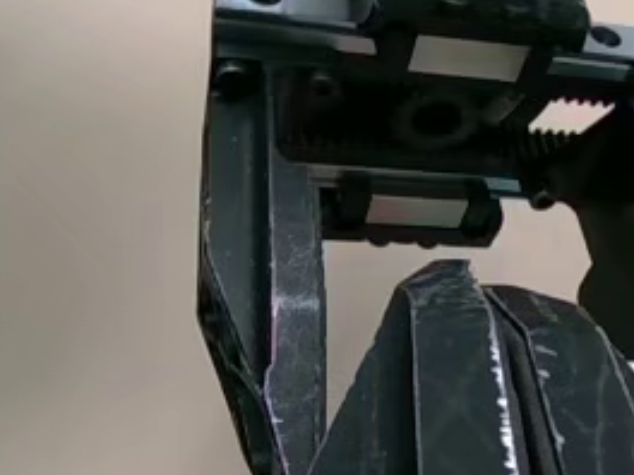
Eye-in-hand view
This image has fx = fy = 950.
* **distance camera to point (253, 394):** 11.9 centimeters
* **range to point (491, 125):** 16.1 centimeters
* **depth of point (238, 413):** 12.2 centimeters
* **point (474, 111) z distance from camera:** 15.6 centimeters
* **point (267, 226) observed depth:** 13.2 centimeters
